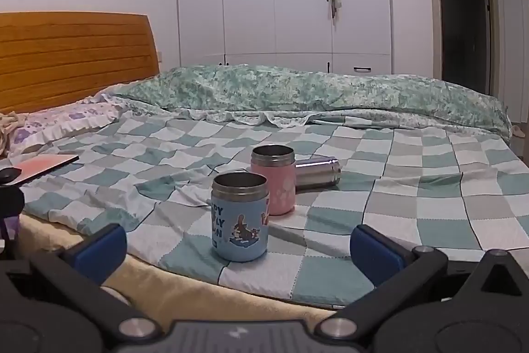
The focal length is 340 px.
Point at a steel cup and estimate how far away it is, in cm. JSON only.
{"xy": [317, 173], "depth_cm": 70.8}
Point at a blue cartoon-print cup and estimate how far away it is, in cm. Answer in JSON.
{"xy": [240, 217], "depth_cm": 44.4}
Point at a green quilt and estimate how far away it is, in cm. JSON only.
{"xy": [308, 90], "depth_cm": 135.3}
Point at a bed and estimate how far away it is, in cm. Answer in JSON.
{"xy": [446, 205], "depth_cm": 56.6}
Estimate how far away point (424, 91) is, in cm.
116.8
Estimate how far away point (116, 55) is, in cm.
204.2
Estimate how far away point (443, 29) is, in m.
3.184
